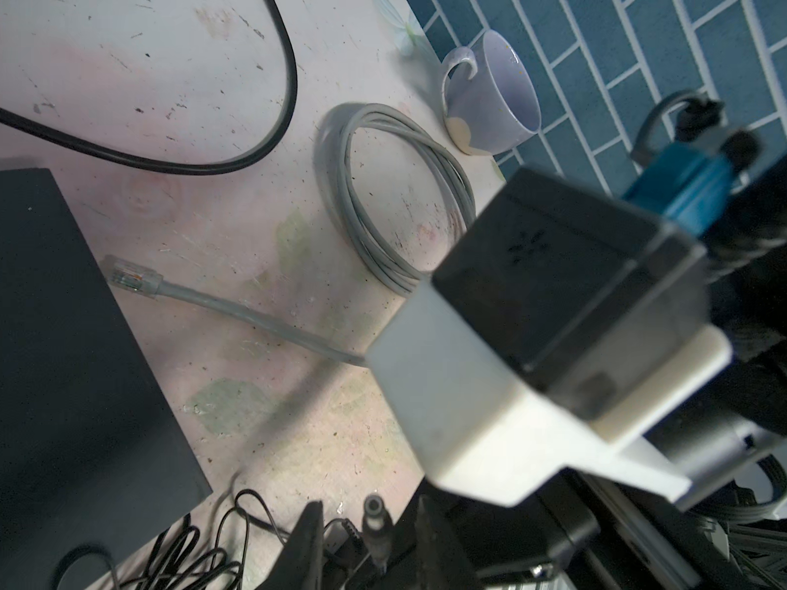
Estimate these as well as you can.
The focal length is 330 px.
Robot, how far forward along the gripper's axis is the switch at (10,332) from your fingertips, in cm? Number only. 5.7
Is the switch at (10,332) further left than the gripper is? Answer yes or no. yes
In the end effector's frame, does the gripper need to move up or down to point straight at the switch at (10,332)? up
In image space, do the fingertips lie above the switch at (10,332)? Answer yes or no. no
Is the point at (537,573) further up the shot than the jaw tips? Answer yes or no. no
